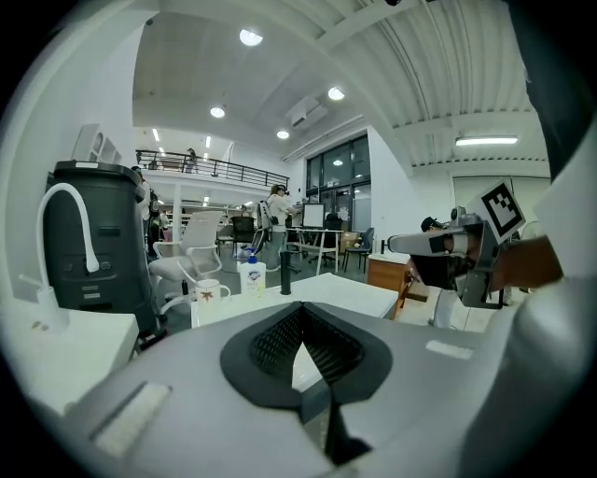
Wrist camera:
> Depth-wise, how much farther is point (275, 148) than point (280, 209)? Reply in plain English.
It's 388 cm deeper.
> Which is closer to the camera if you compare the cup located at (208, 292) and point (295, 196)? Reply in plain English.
Going with the cup located at (208, 292).
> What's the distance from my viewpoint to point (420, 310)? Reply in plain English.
The camera is 149 cm from point (420, 310).
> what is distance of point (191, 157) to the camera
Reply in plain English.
I'd estimate 422 cm.
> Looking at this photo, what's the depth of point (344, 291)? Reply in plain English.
The camera is 59 cm from point (344, 291).
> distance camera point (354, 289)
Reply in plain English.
Point (354, 289) sits about 60 cm away.
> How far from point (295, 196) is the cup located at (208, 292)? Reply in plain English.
It's about 685 cm.
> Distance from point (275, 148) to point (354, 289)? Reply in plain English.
Approximately 738 cm.
